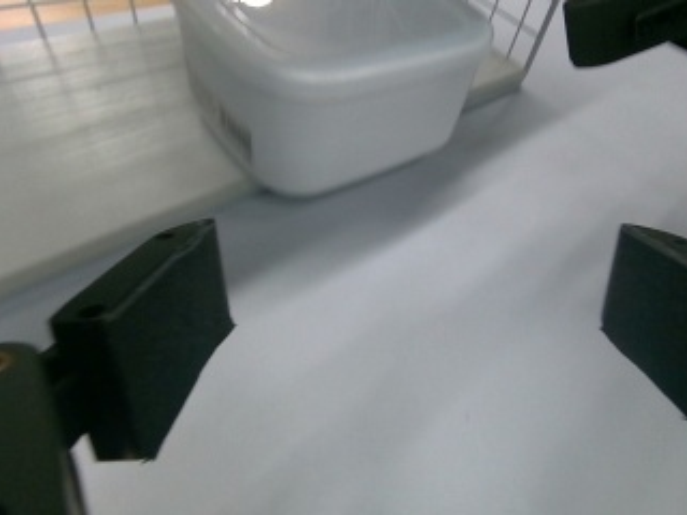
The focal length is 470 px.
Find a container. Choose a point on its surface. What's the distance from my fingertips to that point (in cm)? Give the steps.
Where the fingertips would meet: at (426, 266), depth ≈ 11.2 cm
Container: at (331, 80), depth ≈ 16.5 cm
Forward = object depth - fingertip depth = 16.5 - 11.2 = 5.3 cm
Right of the fingertips ≈ -2.9 cm
Down from the fingertips ≈ -6.5 cm
Distance = √(forward² + right² + down²) = √(5.3² + (-2.9)² + (-6.5)²) = 8.9 cm
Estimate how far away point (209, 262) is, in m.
0.094
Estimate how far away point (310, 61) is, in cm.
16.3
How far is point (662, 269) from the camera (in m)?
0.085
